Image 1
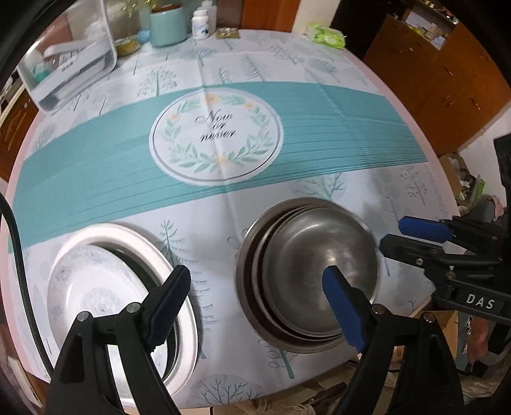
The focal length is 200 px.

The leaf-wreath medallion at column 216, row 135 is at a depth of 10 inches.
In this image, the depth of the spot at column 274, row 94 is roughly 12 inches.
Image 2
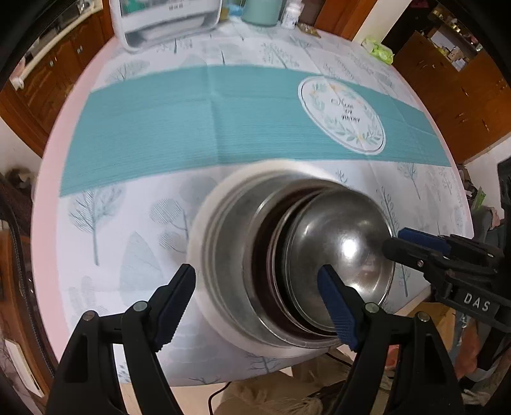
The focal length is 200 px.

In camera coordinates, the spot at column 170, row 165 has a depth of 8 inches.
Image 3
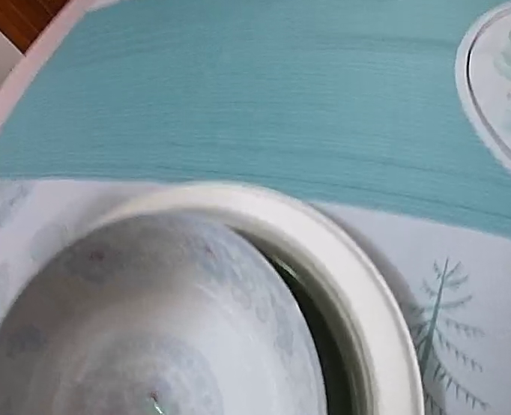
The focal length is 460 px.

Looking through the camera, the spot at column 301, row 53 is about 11 inches away.
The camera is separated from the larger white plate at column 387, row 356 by 6 inches.
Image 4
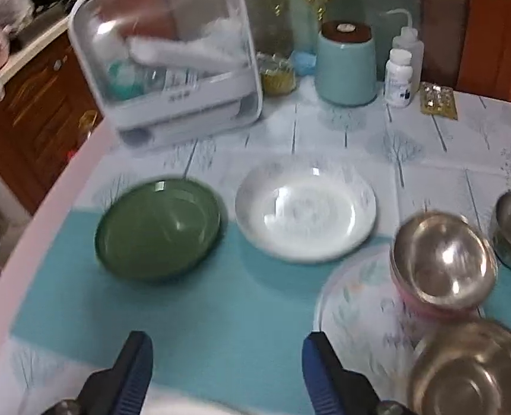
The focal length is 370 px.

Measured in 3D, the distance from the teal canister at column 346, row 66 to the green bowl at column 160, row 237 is 16 inches.
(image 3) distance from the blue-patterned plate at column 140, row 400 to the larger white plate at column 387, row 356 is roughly 4 inches
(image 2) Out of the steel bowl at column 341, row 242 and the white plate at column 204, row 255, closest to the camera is the steel bowl.
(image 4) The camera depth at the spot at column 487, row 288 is 12 inches.
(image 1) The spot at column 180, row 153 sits 9 inches from the camera.
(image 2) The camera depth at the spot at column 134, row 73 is 10 inches.
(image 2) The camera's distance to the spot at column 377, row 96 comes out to 14 inches.
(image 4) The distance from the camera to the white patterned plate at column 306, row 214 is 18 inches.
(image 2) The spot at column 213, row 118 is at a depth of 10 inches.
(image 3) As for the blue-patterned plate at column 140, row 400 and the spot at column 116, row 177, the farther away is the spot at column 116, row 177.
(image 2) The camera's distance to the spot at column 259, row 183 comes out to 8 inches.
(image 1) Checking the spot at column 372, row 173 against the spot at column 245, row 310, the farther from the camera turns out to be the spot at column 372, row 173.
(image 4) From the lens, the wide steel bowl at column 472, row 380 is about 12 inches away.
